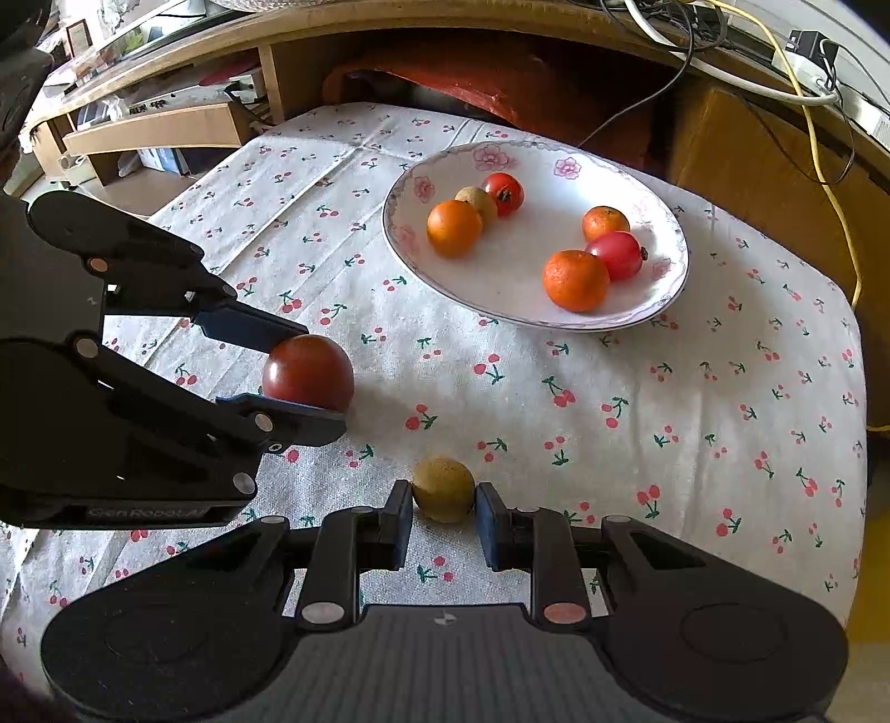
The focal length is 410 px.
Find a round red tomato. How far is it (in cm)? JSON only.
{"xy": [502, 187], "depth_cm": 23.5}
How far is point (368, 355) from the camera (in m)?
0.21
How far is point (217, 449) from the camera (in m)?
0.10
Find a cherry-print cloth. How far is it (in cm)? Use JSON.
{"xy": [715, 420], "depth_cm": 18.4}
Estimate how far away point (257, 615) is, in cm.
5.2
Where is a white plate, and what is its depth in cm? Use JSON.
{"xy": [495, 280], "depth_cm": 22.6}
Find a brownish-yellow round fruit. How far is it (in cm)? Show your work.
Location: (443, 485)
Opposite edges: (440, 521), (445, 457)
Span in pixels = sqrt((445 - 440)^2 + (521 - 457)^2) = 64 px
Physical span ≈ 2.3 cm
Depth = focal length * physical span / span in pixels = 410 * 2.3 / 64 = 14.7 cm
